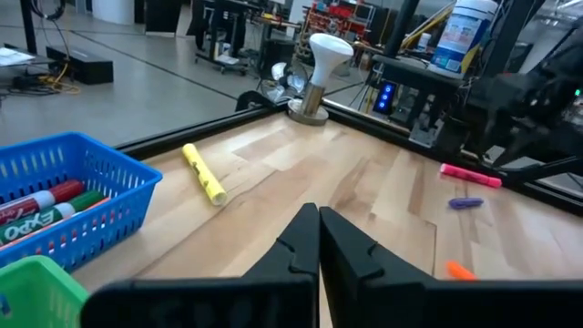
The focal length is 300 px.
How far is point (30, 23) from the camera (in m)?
2.53
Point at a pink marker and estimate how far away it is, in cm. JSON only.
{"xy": [450, 169], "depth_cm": 58.3}
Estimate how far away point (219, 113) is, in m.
2.77
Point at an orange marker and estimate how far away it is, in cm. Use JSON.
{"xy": [458, 271], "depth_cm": 31.7}
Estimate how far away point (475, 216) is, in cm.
45.8
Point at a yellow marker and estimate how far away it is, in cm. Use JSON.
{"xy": [213, 188], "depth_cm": 32.7}
